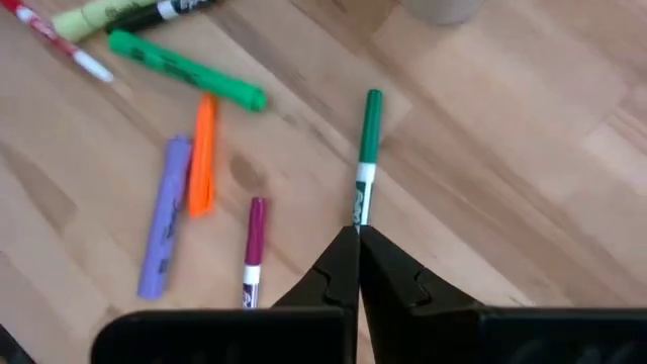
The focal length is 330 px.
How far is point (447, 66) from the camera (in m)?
0.204
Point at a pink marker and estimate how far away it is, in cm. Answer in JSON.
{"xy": [104, 76], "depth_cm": 24.5}
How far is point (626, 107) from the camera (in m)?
0.186
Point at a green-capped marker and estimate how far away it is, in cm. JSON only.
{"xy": [126, 44], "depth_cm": 22.8}
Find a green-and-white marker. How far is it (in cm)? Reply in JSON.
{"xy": [367, 167], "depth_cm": 20.9}
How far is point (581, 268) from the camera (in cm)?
19.5
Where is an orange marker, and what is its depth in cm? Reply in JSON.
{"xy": [200, 180], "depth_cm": 22.9}
